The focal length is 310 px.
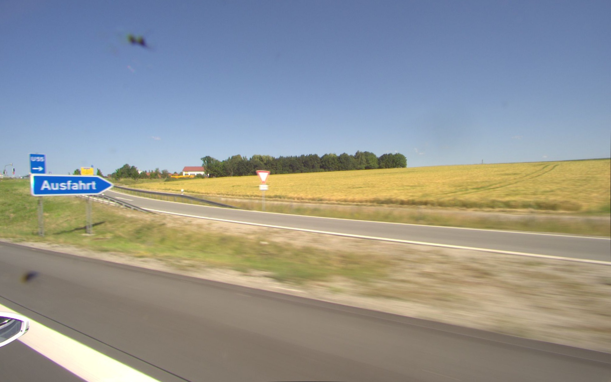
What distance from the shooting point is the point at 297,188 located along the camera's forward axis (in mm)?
63946

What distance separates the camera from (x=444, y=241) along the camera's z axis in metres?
9.18

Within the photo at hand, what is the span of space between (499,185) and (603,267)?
44.5 metres

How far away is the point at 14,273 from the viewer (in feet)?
21.1

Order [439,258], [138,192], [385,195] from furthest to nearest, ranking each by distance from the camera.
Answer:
[138,192] > [385,195] > [439,258]

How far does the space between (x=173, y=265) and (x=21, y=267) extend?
326cm

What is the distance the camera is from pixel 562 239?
10.1 metres

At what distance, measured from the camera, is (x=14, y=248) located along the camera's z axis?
9776 millimetres

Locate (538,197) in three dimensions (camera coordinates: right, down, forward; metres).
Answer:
(21.43, 0.10, 28.78)

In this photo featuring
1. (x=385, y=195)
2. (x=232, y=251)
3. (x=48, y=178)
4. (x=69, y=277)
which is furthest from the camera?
(x=385, y=195)

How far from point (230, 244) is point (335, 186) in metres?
52.9

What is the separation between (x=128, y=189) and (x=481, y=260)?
2244 inches

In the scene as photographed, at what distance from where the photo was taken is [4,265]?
23.8 feet

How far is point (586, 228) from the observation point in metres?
12.7

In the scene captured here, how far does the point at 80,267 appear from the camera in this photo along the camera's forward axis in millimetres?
6893

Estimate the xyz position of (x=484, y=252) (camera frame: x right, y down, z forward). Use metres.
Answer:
(4.25, 1.28, 7.43)

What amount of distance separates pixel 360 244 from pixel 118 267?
5.97 metres

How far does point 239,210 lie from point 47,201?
77.5ft

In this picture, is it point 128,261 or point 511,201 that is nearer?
point 128,261

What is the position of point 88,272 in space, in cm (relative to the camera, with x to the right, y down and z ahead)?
(-451, 151, 649)

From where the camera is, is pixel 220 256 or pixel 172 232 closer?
pixel 220 256

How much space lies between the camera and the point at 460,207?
28595 millimetres

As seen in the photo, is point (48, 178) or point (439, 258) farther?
point (48, 178)
